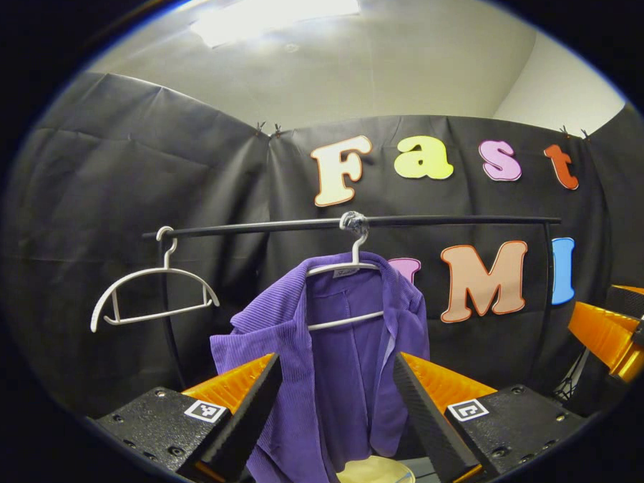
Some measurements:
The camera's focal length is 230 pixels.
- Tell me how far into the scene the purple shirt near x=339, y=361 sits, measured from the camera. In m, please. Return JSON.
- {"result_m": 0.337}
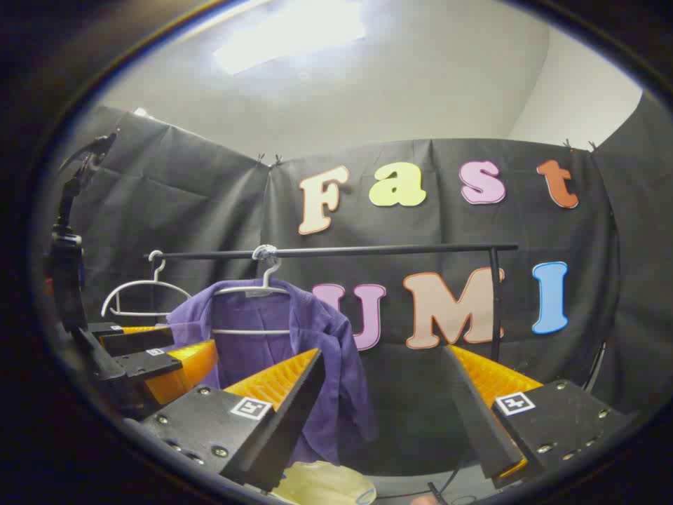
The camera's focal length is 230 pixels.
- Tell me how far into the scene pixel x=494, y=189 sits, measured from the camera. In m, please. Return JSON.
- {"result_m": 0.672}
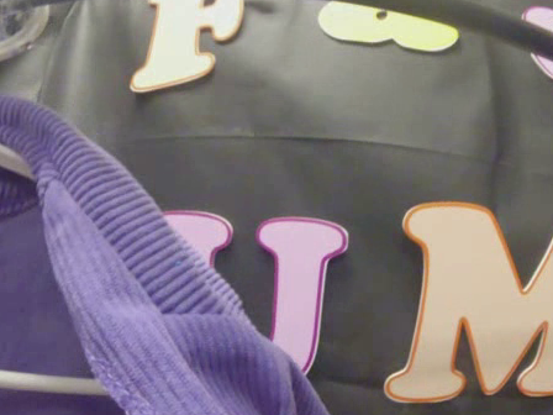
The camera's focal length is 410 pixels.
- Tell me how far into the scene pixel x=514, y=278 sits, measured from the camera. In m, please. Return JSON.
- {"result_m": 0.432}
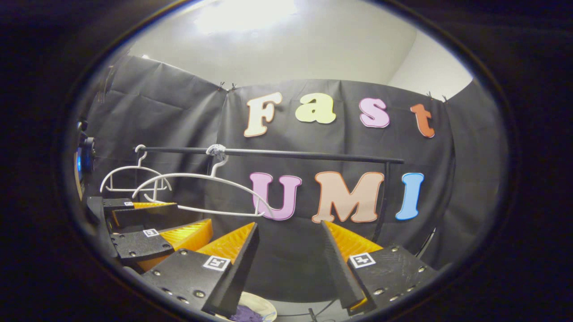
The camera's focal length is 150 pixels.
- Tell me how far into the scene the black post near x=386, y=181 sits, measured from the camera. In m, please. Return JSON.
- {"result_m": 0.314}
